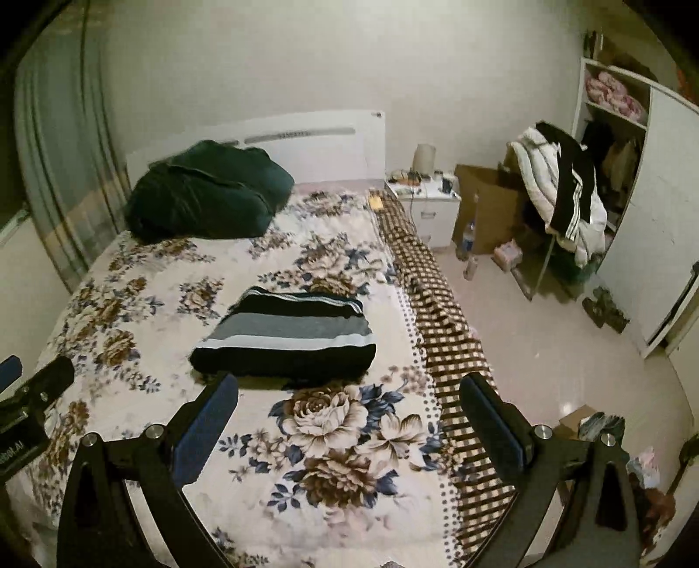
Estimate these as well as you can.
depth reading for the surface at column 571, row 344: 118.4 centimetres
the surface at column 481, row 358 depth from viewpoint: 62.2 centimetres
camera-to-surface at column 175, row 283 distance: 83.4 centimetres
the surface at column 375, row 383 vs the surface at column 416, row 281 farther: the surface at column 416, row 281
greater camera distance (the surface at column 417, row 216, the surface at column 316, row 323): the surface at column 417, row 216
